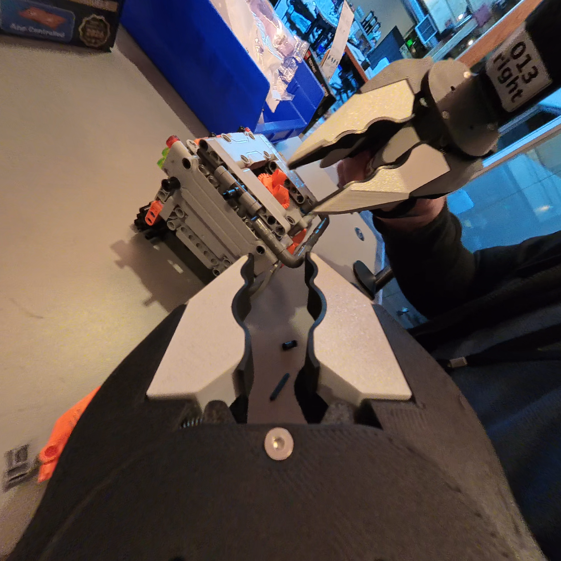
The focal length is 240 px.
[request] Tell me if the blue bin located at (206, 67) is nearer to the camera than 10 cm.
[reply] no
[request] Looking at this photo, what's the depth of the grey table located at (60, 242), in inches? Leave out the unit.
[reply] 6.2
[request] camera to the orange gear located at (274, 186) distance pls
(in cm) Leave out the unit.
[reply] 16.3
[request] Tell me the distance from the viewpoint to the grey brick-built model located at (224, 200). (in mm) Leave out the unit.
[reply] 139
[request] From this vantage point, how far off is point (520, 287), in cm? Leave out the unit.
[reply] 26.5
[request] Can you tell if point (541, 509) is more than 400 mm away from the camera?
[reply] no
